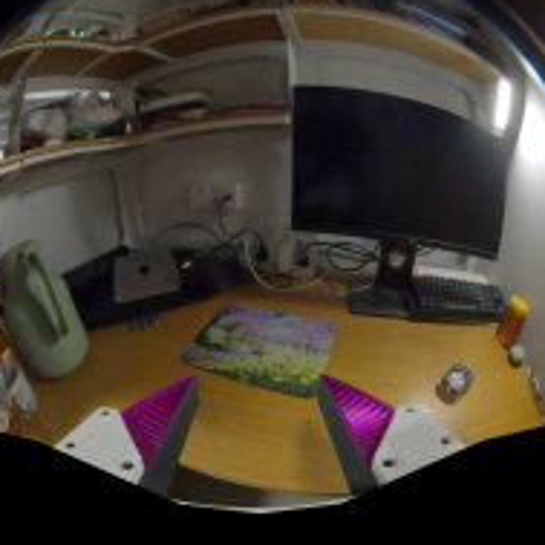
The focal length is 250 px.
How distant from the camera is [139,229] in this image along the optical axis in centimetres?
90.5

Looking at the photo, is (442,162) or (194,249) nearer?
(442,162)

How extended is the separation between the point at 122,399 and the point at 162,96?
715 millimetres

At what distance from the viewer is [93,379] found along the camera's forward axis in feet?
1.184

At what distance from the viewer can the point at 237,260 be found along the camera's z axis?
2.621 feet

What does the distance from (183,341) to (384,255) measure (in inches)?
21.14

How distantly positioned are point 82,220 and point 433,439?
37.67 inches

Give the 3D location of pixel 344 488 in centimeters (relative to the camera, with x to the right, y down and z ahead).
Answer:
(9.8, 27.5, 22.0)

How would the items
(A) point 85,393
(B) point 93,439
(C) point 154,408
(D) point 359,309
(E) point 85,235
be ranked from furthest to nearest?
(E) point 85,235, (D) point 359,309, (A) point 85,393, (C) point 154,408, (B) point 93,439

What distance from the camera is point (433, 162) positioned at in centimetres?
42.0

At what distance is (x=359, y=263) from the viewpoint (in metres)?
0.793

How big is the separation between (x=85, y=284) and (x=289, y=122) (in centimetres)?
67.1

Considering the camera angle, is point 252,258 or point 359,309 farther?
point 252,258

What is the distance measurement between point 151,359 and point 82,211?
1.961 feet

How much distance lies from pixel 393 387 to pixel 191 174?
84.0 cm

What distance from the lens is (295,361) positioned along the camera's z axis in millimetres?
441

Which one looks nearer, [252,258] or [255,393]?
[255,393]

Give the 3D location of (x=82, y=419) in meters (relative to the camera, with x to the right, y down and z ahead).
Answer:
(-0.321, 0.246, 0.274)

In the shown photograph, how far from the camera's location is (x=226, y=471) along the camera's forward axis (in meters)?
0.249

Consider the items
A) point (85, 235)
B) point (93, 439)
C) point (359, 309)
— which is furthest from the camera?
point (85, 235)

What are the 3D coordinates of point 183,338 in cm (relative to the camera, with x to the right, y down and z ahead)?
(-18.7, 13.9, 49.5)

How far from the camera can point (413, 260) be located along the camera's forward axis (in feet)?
1.997

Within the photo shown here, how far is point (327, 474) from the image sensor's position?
0.801 feet
